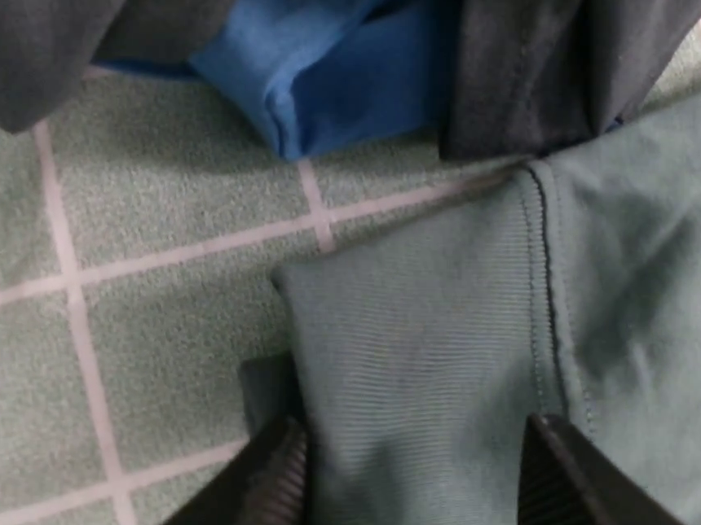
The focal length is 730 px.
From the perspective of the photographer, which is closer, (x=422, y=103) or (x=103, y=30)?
(x=103, y=30)

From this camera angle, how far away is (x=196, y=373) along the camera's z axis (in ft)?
0.44

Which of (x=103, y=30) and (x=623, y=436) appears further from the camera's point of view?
(x=623, y=436)

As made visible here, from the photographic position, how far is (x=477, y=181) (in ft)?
0.47

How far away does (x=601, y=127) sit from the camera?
0.456 feet

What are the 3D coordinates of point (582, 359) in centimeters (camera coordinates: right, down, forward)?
(4.4, 1.8, 13.6)

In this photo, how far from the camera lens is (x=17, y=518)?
0.421ft

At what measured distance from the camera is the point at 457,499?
12.4 cm

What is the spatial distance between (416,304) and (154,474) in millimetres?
55

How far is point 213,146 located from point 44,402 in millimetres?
55

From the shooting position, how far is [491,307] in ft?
0.44

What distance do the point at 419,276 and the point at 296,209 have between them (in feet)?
0.09

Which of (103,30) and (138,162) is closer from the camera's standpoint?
(103,30)

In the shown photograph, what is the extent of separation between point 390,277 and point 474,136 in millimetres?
30

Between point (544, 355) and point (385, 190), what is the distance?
0.04 meters

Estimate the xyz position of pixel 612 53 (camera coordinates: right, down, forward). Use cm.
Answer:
(4.4, -3.5, 12.3)

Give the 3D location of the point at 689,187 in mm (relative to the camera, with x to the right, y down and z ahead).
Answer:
(70, -15, 148)

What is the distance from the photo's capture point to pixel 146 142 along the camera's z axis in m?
0.14

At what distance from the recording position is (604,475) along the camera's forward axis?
0.09m

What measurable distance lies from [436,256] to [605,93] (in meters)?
0.04

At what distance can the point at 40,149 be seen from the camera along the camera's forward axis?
0.14 m
